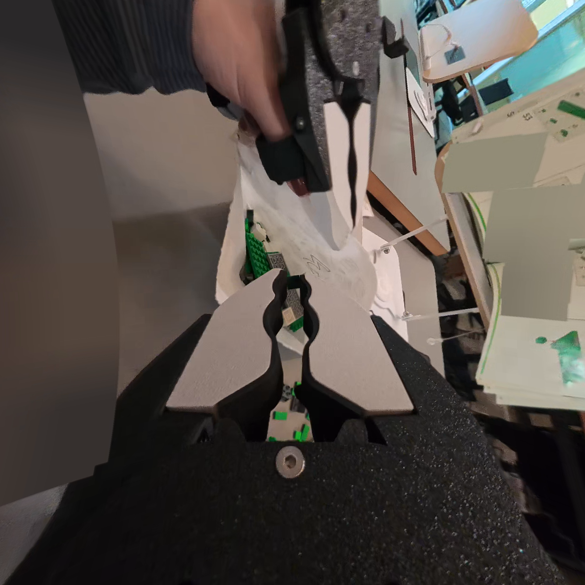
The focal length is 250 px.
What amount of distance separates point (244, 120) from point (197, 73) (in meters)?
0.03

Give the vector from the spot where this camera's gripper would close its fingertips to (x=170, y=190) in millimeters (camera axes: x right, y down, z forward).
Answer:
(-128, -96, 113)

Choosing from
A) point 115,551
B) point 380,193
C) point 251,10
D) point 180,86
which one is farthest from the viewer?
point 380,193

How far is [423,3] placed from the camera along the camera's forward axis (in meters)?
3.85

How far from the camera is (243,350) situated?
0.259ft

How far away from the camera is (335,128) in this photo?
132 mm

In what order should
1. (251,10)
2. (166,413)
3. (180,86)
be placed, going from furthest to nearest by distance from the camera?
(180,86) > (251,10) > (166,413)

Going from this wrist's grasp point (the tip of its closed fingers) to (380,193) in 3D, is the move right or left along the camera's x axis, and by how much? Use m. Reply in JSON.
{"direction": "right", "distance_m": 0.179}

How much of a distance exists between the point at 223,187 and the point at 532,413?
161.70 inches

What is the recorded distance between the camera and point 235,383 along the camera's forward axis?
0.07 m

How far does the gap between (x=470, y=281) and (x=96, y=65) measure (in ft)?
1.39

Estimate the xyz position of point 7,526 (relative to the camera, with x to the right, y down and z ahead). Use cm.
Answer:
(-16.7, 13.7, 14.4)

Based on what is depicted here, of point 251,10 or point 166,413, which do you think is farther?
point 251,10

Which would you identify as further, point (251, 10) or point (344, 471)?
point (251, 10)

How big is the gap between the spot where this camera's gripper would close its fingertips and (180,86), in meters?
0.14

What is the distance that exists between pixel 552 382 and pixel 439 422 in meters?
0.35

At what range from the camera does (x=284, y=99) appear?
116mm

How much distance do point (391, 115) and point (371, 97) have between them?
0.59 meters

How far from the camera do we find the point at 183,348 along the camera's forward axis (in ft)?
0.26

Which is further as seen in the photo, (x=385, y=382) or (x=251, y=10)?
(x=251, y=10)

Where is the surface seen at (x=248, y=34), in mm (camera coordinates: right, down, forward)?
(-22, -128, 122)

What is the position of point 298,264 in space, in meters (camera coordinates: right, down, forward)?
(0.005, -0.026, 0.223)

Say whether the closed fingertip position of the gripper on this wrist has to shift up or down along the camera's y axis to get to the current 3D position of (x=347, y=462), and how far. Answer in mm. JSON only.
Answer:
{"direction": "down", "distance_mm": 44}

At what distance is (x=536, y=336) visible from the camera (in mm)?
270

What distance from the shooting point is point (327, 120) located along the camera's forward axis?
12.5 centimetres

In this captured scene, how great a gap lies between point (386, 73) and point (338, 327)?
0.88 metres

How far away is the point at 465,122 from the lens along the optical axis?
2.29 metres
